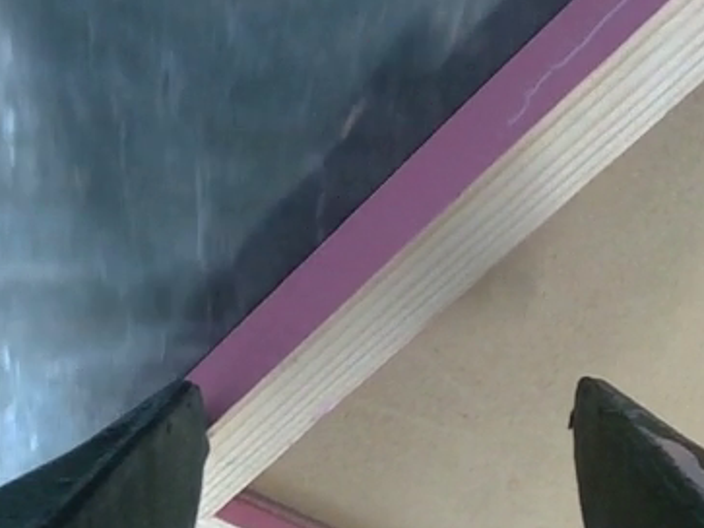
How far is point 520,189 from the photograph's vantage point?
135mm

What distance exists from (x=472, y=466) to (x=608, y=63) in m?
0.105

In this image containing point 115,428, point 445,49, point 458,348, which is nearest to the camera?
point 115,428

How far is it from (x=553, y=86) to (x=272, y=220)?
54mm

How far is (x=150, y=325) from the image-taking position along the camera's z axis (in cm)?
16.1

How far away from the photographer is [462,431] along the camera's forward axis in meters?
0.187

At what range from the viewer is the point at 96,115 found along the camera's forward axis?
13.6 cm

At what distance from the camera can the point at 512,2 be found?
0.448ft

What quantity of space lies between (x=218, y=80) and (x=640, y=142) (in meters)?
0.076

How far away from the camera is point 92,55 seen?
130 mm

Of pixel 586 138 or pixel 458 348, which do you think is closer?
pixel 586 138

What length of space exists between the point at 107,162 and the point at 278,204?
0.029 meters

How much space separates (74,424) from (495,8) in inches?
4.48

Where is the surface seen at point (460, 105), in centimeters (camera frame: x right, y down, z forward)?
(1.9, -2.7, 14.5)

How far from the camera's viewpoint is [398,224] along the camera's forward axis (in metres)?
0.142

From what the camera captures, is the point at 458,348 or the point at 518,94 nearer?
the point at 518,94

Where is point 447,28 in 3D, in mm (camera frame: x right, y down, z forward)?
(16, -38, 137)

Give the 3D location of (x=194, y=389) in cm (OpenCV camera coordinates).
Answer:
(-2.6, 2.1, 13.8)

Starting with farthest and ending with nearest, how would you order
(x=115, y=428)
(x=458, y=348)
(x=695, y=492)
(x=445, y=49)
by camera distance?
(x=458, y=348) > (x=445, y=49) > (x=115, y=428) > (x=695, y=492)

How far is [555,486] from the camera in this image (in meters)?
0.205

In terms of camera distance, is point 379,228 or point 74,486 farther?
point 379,228

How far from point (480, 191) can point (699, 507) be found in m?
0.063

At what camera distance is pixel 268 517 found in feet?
0.605
